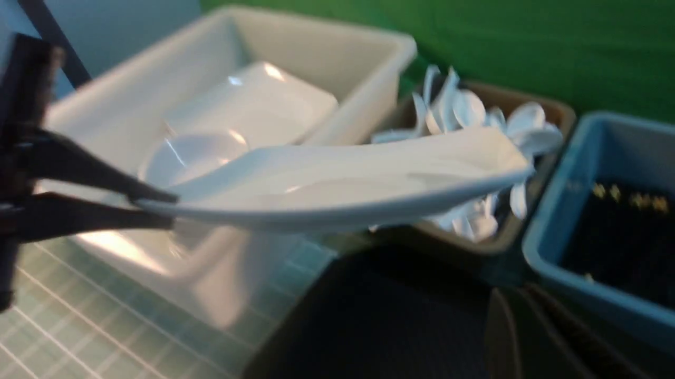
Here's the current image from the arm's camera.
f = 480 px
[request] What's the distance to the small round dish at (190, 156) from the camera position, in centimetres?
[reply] 60.6 centimetres, roughly.
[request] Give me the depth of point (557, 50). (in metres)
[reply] Roughly 0.635 metres.
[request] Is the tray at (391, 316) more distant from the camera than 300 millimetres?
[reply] Yes
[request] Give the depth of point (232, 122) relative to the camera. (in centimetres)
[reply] Roughly 79.0 centimetres from the viewpoint.
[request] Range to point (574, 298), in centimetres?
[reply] Roughly 47.3 centimetres.
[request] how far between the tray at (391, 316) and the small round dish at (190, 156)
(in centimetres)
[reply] I get 31.8 centimetres.
